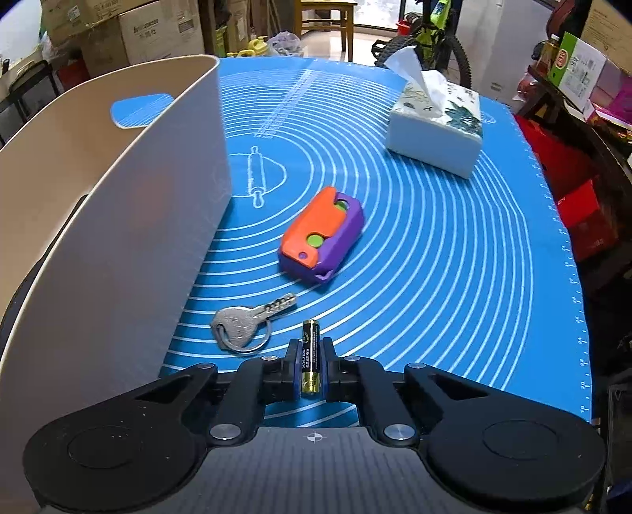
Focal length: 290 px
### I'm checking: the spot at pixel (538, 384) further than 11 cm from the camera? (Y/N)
Y

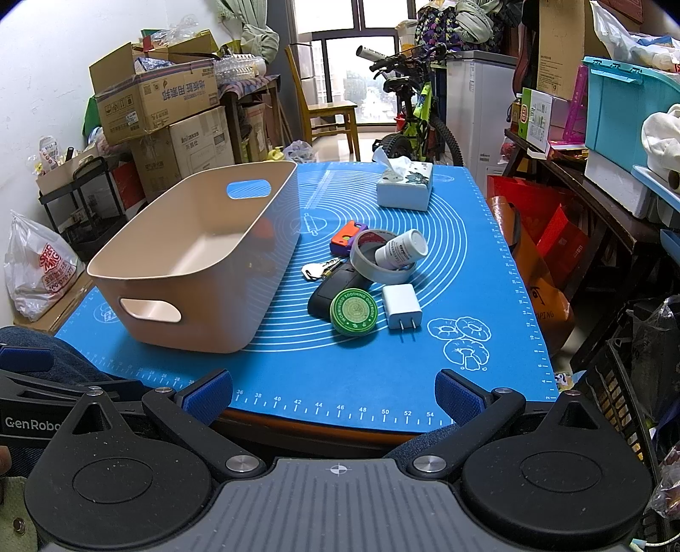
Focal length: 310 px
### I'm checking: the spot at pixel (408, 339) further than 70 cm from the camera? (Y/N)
N

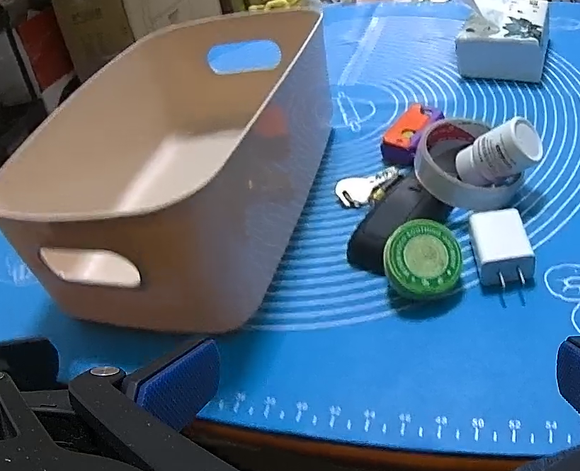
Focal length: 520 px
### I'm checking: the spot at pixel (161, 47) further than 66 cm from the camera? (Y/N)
N

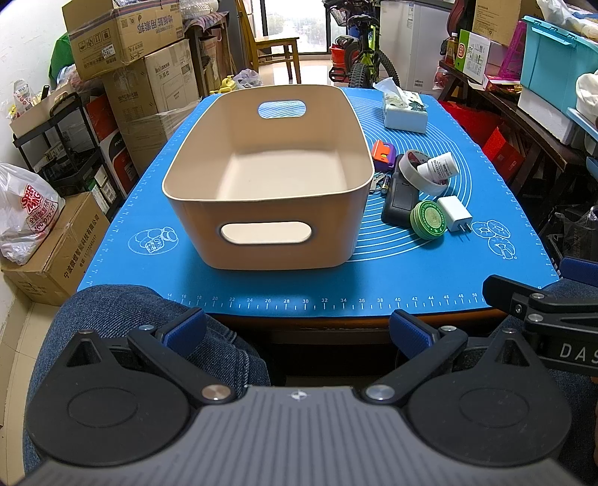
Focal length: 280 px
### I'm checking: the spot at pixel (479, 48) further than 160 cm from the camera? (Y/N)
N

